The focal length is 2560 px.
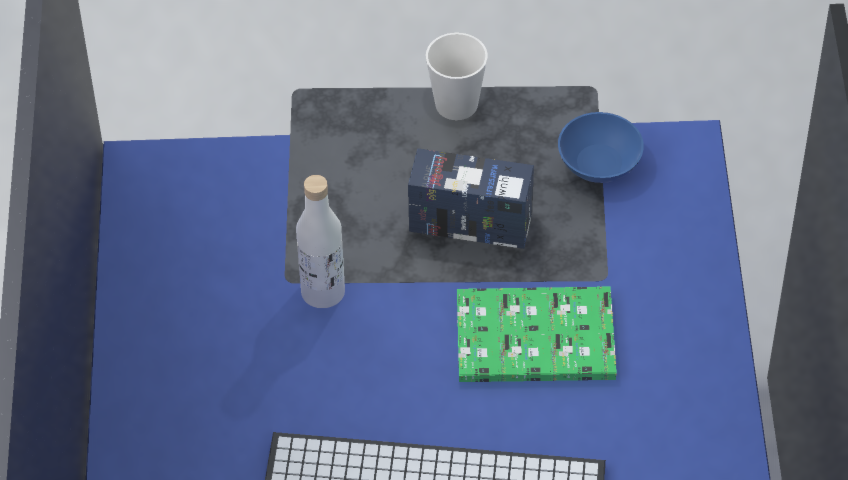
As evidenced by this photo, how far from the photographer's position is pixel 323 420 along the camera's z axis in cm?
336.0

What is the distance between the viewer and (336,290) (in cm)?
345.3

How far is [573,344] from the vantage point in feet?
11.192

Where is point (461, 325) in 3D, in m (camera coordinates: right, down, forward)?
(0.050, 0.115, 3.432)

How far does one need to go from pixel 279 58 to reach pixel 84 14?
15.00 inches

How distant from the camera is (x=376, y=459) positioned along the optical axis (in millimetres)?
3305

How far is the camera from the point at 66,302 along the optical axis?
3205 millimetres

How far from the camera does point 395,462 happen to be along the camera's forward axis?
3.299 m

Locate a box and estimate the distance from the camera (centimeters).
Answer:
[470, 198], 346.5 centimeters

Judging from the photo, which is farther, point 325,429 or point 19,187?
point 325,429

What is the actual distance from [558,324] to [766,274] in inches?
39.20

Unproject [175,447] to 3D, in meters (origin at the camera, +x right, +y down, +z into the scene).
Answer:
(-0.324, 0.271, 3.337)

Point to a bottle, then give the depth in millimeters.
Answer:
(320, 247), 3365 millimeters

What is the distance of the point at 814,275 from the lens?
12.156 ft

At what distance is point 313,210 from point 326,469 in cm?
33.6

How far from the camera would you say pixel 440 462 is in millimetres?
3302

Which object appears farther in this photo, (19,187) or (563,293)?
(563,293)

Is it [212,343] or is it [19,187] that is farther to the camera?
[212,343]

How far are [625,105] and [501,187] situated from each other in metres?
1.155
